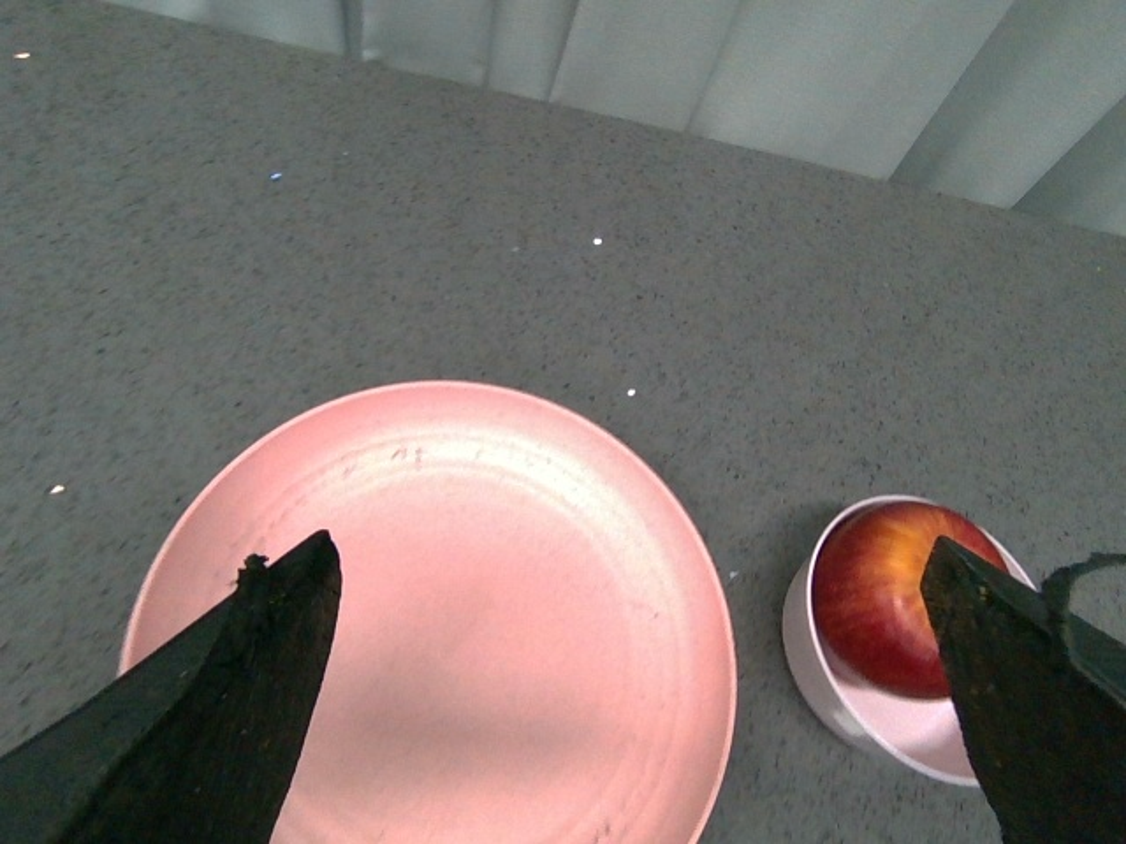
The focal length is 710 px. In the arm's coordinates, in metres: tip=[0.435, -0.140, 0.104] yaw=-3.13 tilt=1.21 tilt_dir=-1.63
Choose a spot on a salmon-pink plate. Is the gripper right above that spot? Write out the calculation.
Salmon-pink plate: pixel (530, 686)
Going straight down, the gripper lands at: (471, 817)
Error right in the picture ≈ 0.018 m
Error up in the picture ≈ 0.047 m
Picture right, in the arm's axes = (cos(yaw), sin(yaw)) = (cos(-3.13), sin(-3.13)) = (-1.000, -0.012)
Picture up, in the arm's axes = (-sin(yaw), cos(yaw)) = (0.012, -1.000)
Move = error right · picture right + error up · picture up = 0.018 · (-1.000, -0.012) + 0.047 · (0.012, -1.000) = (-0.017, -0.047) m
Goal = tip + move = (0.435, -0.140) + (-0.017, -0.047) = (0.418, -0.187) m
Length of the move = √((-0.017)² + (-0.047)²) = 0.050 m
Lined up (within 0.02 m)? 0.050 ≥ 0.02, so no
